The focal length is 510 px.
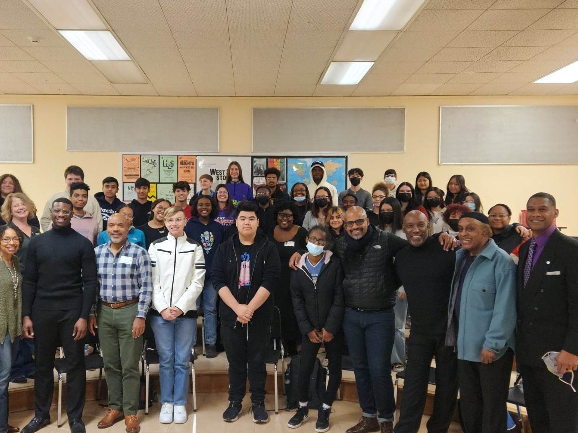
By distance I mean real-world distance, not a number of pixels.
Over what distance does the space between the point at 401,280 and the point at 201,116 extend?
218 inches

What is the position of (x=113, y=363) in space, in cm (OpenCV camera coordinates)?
(-134, 112, 375)

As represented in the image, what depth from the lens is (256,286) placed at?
153 inches

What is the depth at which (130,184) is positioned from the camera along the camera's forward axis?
8112 millimetres

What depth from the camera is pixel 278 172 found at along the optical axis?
553 cm

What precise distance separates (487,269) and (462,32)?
3228 millimetres

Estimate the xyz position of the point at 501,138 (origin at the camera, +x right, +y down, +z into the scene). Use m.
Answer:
(3.34, -1.23, 8.40)

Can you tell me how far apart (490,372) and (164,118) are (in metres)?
6.50

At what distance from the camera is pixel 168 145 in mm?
8134

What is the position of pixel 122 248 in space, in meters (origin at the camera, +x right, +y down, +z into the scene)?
(-1.26, 0.24, 3.74)

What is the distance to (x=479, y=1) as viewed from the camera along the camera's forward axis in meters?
4.57

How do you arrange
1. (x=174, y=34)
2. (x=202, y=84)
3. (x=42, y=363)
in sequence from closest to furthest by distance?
1. (x=42, y=363)
2. (x=174, y=34)
3. (x=202, y=84)

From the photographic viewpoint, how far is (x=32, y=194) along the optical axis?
796 centimetres

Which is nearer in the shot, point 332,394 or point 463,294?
point 463,294

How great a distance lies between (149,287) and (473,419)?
238 cm

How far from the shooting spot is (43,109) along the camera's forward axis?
795cm

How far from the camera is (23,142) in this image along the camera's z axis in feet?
26.0

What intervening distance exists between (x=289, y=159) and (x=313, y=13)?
366 centimetres

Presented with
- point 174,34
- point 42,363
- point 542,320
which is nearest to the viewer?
point 542,320

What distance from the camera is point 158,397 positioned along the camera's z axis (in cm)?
427

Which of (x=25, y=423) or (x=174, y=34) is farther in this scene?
(x=174, y=34)

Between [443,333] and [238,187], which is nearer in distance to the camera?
[443,333]

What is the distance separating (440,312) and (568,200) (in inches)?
247
